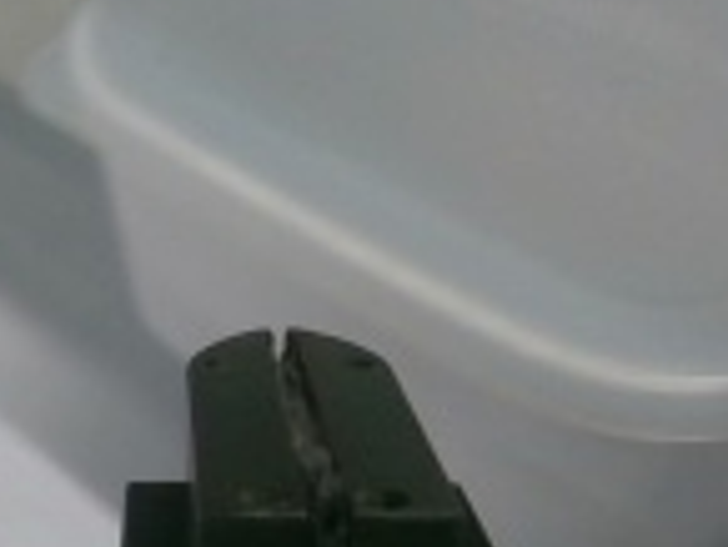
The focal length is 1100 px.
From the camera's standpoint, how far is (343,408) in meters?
0.09

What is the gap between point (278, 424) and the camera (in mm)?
91

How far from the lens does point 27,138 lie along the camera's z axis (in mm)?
273

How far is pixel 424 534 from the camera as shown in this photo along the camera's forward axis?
3.05 inches

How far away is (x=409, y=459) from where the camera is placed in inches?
3.38

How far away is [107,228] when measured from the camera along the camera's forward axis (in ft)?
0.82

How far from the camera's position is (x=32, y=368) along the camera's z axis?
223mm

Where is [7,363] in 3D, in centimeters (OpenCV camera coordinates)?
(-7.6, 1.9, 22.4)

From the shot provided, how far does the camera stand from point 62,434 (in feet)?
0.69

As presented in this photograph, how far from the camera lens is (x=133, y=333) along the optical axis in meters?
0.23

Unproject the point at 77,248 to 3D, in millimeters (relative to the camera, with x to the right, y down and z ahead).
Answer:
(-66, -6, 247)
